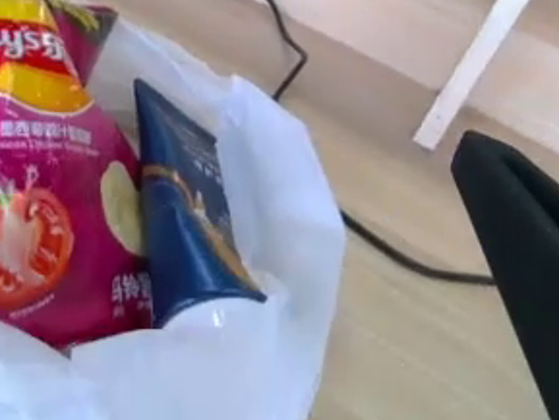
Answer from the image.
In the actual world, the spot at (293,366) is how far from the spot at (432,126) (metres)? A rough figure will do.
about 0.31 metres
At what distance from the camera does the spot at (432,126) appear (metres)? A rough figure will do.
about 0.51 metres
How distant is the spot at (283,4) from the spot at (192,93) (metres)? A rough figure will do.
about 0.29 metres
Estimate the distance from the camera to the spot at (192,93). Measure in metres. A rough figure will do.
about 0.35 metres
